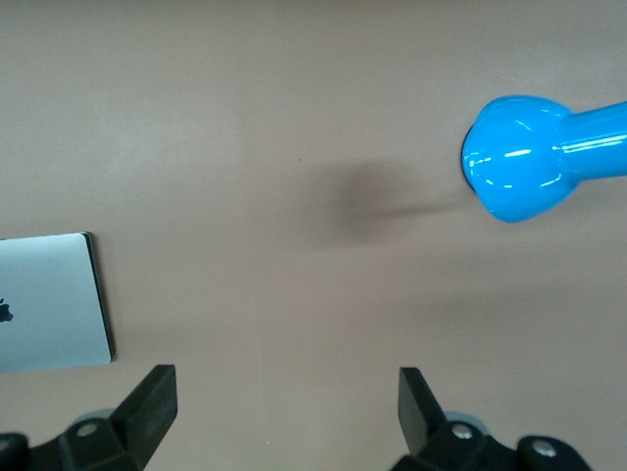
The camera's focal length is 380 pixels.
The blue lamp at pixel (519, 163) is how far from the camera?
32.4 centimetres.

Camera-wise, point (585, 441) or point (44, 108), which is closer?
Point (44, 108).

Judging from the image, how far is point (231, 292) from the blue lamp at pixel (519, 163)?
43.3 centimetres.

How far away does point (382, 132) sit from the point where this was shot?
55.5 centimetres.

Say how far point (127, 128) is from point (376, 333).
48.8 centimetres.

